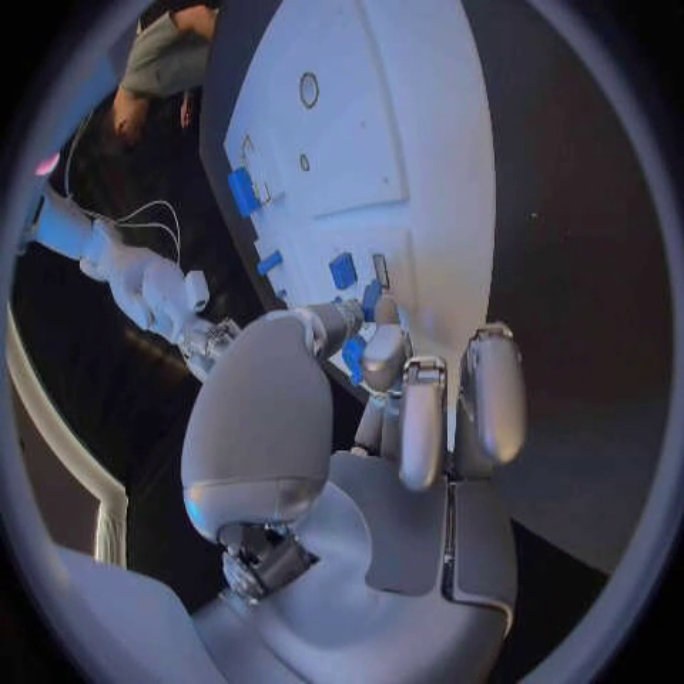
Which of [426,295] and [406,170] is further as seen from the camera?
[426,295]

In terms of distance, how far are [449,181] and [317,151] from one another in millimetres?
103

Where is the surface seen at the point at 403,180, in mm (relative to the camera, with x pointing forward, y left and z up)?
(99, -35, 79)

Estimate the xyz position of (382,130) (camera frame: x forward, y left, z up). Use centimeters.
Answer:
(8.6, -2.2, 9.9)

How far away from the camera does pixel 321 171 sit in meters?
0.13

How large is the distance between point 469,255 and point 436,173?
0.142 feet

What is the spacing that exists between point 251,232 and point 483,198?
0.40 m

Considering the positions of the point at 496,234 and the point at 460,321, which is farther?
the point at 460,321

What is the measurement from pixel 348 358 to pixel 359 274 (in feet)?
0.34

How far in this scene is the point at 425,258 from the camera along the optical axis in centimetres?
12.1

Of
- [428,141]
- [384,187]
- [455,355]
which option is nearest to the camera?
[428,141]

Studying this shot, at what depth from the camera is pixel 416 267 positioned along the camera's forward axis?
5.07 inches

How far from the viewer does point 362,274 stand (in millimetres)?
168

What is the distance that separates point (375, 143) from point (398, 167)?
0.063ft

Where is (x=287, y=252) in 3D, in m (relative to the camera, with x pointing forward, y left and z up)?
(0.265, 0.086, 0.105)

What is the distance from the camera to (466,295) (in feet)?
0.37

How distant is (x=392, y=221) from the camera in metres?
0.12

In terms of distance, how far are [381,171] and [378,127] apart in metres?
0.02

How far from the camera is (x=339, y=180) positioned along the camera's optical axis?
0.415 feet

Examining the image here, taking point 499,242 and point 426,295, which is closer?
point 499,242

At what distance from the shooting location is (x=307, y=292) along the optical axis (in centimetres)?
28.6

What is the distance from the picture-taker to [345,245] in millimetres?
167

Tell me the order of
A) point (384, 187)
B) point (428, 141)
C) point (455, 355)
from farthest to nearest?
point (455, 355), point (384, 187), point (428, 141)
